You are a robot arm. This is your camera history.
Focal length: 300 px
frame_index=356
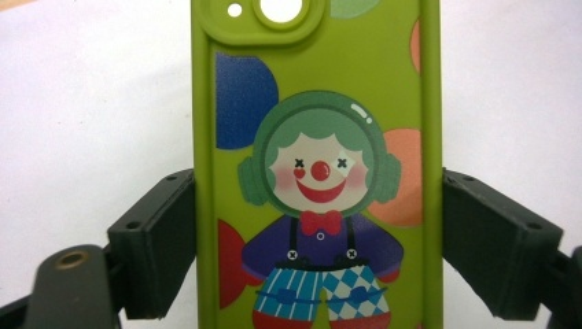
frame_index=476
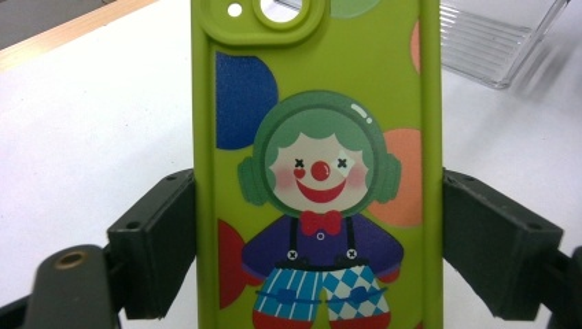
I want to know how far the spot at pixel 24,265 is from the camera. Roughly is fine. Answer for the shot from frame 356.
0.15 m
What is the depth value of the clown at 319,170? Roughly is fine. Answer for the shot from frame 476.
0.08 m
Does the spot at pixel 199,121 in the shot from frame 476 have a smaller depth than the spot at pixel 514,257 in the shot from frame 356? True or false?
false
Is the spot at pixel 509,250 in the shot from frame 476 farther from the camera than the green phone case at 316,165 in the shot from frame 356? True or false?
false
